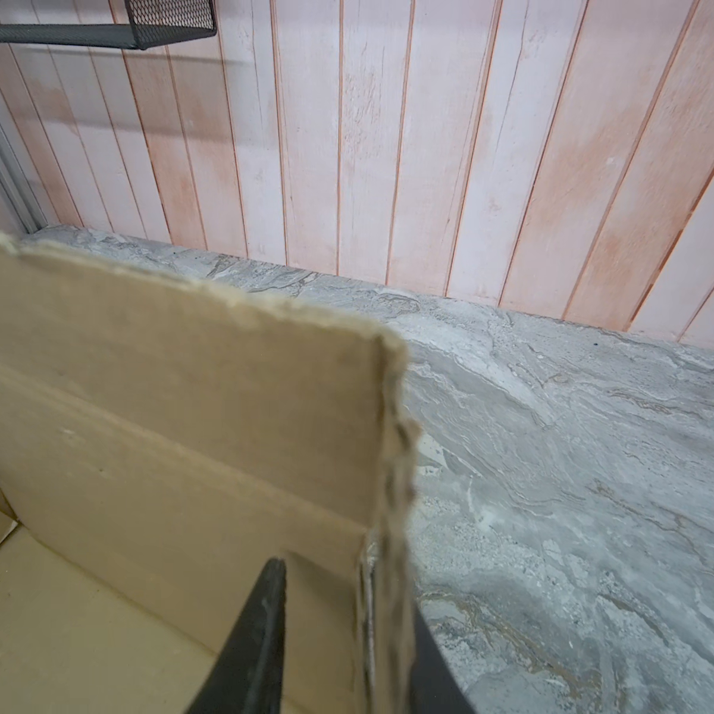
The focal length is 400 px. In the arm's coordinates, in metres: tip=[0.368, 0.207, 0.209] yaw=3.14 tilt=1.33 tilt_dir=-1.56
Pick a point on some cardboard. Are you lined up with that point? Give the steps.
Cardboard: pixel (119, 360)
Where the gripper would land if lowered vertically: (323, 587)
Offset right in the image ~ -0.035 m
Offset up in the image ~ 0.017 m
Image right, in the arm's axes = (cos(yaw), sin(yaw)) = (cos(3.14), sin(3.14)) = (-1.000, 0.002)
Image up, in the arm's axes = (-sin(yaw), cos(yaw)) = (-0.002, -1.000)
Move = offset right * image right + offset up * image up = -0.035 * (-1.000, 0.002) + 0.017 * (-0.002, -1.000) = (0.035, -0.017) m
Target = tip + move = (0.368, 0.207) + (0.035, -0.017) = (0.403, 0.190) m
Distance to move = sqrt(0.035**2 + (-0.017)**2) = 0.039 m
Lined up (within 0.02 m)? 0.039 >= 0.02, so no
